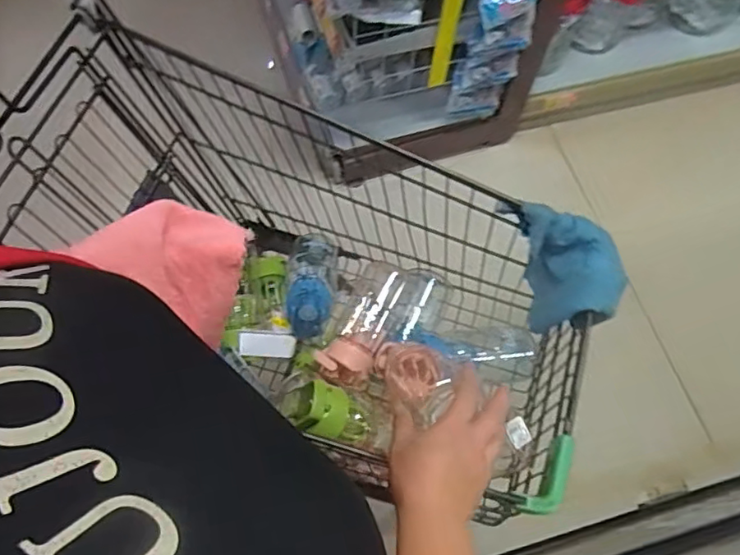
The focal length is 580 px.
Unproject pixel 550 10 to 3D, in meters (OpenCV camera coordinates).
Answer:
(0.403, -0.605, 1.367)

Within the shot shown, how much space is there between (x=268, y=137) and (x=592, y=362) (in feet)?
2.80

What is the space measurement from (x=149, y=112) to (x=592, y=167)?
4.428 ft

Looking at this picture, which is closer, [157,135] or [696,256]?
[157,135]

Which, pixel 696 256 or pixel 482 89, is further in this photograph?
pixel 696 256

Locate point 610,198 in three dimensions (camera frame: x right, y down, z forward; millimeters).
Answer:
(684, -228, 1750)

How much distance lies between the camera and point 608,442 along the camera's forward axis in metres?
1.33

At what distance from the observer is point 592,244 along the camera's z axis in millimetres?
720

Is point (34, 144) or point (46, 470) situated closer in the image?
point (46, 470)

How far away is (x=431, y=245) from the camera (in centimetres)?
89.2

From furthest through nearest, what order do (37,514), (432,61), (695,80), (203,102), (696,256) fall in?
(695,80) → (696,256) → (432,61) → (203,102) → (37,514)

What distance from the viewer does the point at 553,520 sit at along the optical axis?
1.34 metres

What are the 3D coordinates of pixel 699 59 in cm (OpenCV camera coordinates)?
(96.0, -64.2, 182.2)

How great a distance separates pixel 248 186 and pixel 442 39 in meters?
0.66

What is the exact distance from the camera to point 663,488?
4.494ft

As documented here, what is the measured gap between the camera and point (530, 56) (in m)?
1.49

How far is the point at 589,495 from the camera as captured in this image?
1352 millimetres

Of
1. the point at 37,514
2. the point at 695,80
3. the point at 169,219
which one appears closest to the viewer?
the point at 37,514

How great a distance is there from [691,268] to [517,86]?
28.16 inches

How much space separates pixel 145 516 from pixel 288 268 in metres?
0.79

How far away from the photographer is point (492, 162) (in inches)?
68.85

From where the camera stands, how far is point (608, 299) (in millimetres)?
687

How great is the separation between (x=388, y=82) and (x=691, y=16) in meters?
1.02
